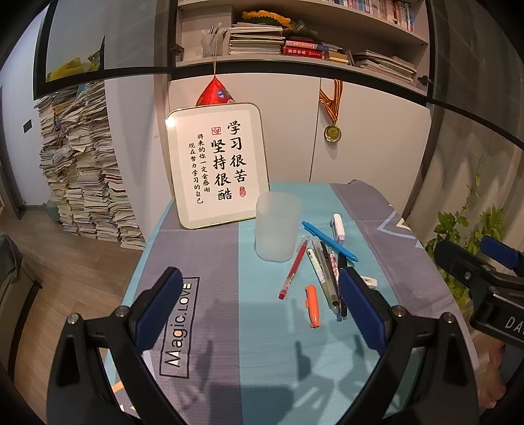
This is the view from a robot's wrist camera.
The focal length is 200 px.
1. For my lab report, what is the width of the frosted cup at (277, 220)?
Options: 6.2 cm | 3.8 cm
6.2 cm
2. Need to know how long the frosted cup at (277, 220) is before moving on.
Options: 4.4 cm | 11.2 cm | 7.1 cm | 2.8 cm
11.2 cm
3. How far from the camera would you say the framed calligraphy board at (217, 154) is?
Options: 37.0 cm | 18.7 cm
37.0 cm
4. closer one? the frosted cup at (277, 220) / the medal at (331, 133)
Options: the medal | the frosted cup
the frosted cup
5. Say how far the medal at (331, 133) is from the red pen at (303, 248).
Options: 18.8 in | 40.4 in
18.8 in
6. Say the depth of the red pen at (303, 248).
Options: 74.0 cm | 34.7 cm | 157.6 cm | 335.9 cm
34.7 cm
